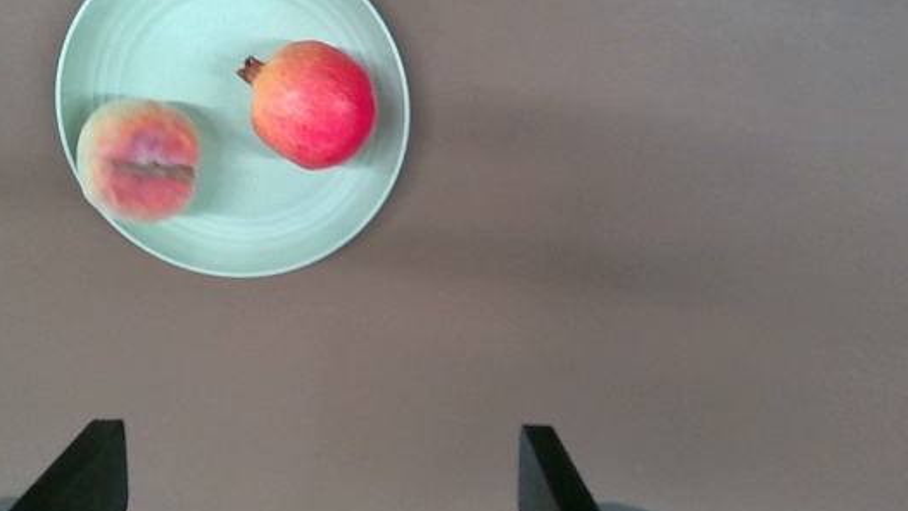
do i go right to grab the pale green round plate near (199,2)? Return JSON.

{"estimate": false}

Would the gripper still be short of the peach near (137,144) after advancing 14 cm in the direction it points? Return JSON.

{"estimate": true}

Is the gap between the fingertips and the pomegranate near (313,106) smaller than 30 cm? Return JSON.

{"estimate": true}

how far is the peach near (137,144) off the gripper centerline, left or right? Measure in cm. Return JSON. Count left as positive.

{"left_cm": 12.7}

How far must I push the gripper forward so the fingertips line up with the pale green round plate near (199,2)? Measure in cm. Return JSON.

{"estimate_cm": 28.9}

